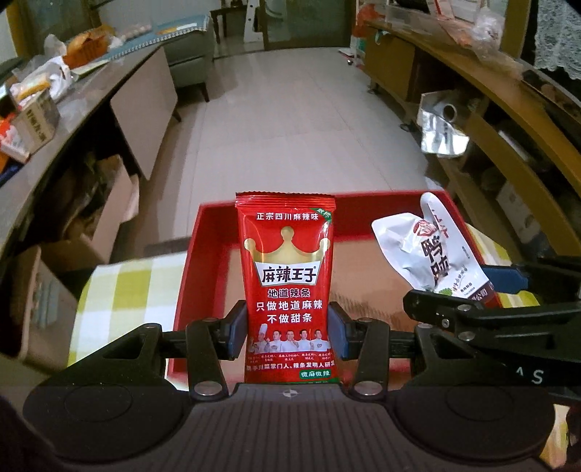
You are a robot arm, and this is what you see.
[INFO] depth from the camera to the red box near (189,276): 23.2 cm
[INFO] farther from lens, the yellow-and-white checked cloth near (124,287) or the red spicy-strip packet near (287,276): the yellow-and-white checked cloth
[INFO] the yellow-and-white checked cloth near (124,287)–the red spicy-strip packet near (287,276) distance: 26.6 cm
